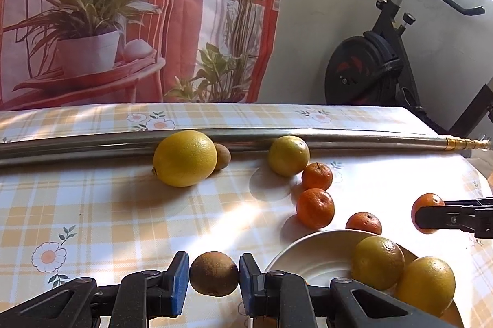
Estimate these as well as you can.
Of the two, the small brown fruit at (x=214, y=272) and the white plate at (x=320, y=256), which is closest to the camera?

The small brown fruit.

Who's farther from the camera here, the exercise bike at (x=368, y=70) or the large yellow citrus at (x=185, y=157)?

The exercise bike is more distant.

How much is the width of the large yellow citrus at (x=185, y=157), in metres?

My estimate is 0.062 m.

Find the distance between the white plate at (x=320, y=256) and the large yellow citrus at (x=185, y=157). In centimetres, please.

I'd say 14.9 cm.

